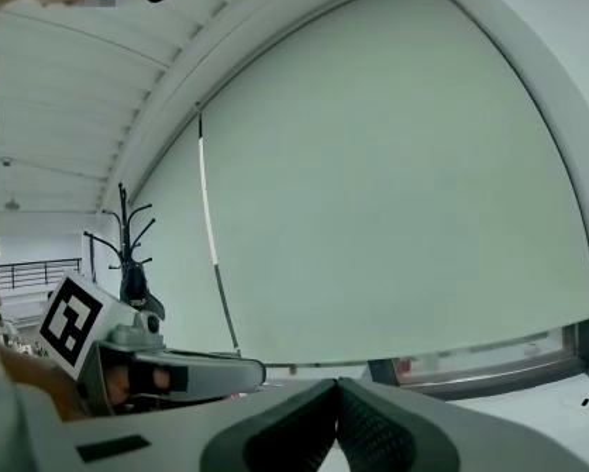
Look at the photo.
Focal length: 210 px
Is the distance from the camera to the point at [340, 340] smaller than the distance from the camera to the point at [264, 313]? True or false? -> true
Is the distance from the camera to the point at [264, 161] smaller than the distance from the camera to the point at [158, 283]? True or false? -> true
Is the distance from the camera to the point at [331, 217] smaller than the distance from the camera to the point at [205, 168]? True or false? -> true
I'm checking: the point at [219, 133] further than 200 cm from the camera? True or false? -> false
